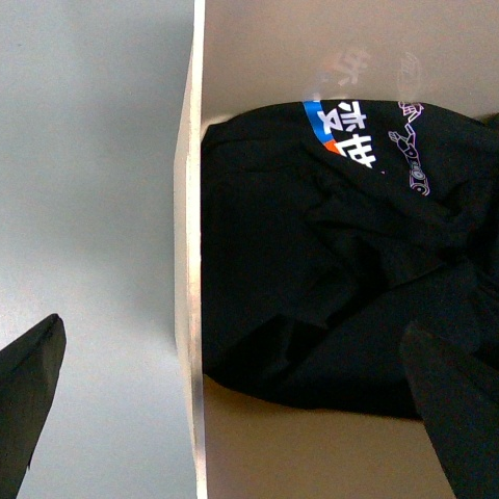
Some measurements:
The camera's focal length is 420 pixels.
distance gripper fingertips→the black printed garment at <360, 218>? Use a full sentence. -> The black printed garment at <360, 218> is located 248 millimetres from the end effector's fingertips.
